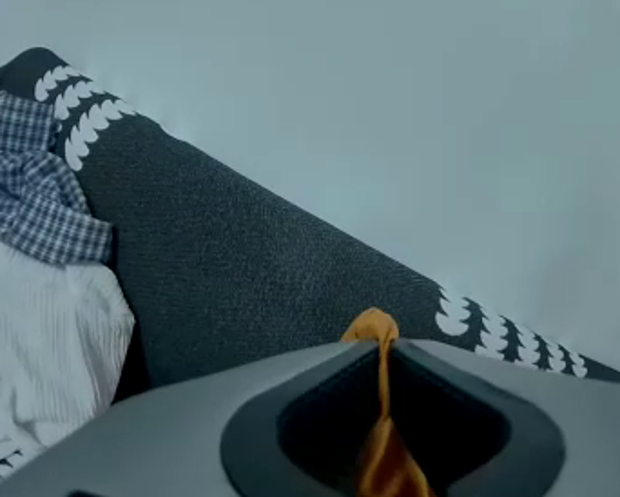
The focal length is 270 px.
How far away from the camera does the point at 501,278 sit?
29.9cm

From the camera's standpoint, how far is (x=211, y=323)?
295mm

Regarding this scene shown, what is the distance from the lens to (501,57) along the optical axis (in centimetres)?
19.8

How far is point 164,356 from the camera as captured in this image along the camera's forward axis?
0.322m

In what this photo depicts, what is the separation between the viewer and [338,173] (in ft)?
0.972

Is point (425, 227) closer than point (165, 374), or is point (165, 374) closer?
point (425, 227)

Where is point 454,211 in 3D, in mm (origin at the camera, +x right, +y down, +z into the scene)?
(164, -40, 281)

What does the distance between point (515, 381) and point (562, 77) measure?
0.341m

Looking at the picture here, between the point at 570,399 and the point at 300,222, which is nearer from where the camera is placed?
the point at 570,399

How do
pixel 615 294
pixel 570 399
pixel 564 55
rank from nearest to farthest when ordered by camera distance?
pixel 570 399 → pixel 564 55 → pixel 615 294

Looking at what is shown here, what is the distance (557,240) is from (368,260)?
0.830 ft

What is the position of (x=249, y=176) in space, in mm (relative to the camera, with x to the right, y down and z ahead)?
(-74, -83, 322)

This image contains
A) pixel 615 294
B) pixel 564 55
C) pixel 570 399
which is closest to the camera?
pixel 570 399

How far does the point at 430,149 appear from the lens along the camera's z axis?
0.260 metres

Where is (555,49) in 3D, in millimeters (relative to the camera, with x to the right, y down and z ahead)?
(262, -220, 172)

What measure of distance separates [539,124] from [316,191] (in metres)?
0.274

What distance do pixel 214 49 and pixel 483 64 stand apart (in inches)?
12.06

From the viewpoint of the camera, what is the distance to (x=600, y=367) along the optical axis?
0.298 m

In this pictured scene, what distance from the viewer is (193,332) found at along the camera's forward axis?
11.85 inches

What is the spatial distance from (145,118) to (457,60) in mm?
369

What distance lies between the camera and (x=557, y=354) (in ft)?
0.936
